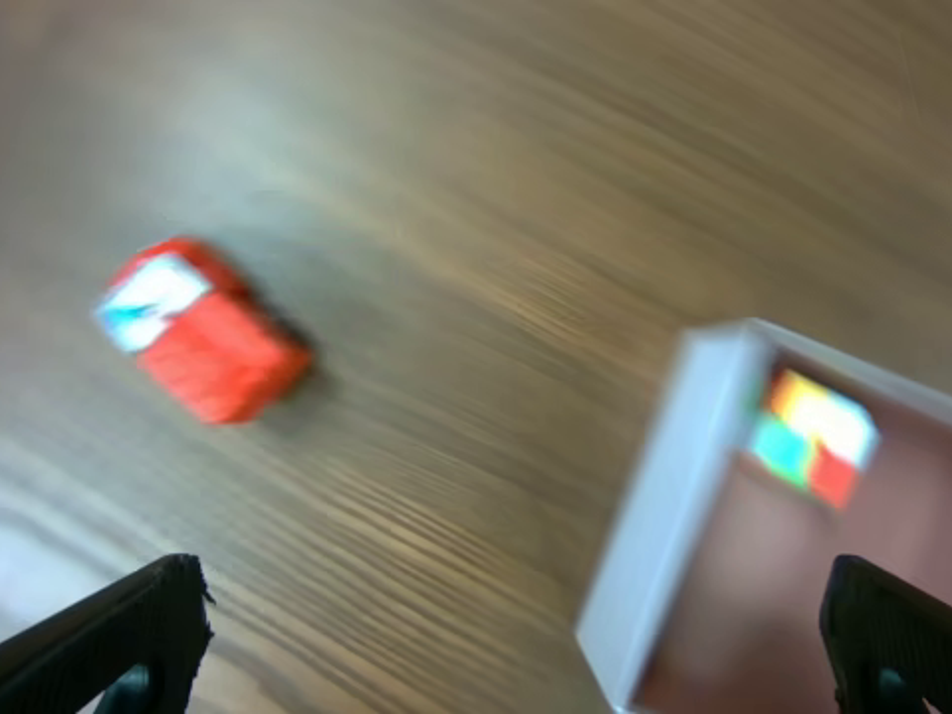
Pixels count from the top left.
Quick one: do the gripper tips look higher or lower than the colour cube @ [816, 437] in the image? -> lower
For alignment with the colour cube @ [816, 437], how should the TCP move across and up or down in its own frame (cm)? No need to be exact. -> right: 16 cm, then down: 11 cm
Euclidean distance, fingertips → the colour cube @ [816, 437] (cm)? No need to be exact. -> approx. 29 cm
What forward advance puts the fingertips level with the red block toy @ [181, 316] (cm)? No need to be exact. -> approx. 20 cm
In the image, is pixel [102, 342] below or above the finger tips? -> above
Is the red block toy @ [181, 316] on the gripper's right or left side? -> left
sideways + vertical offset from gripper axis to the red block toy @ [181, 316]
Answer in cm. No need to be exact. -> left: 16 cm, then down: 4 cm
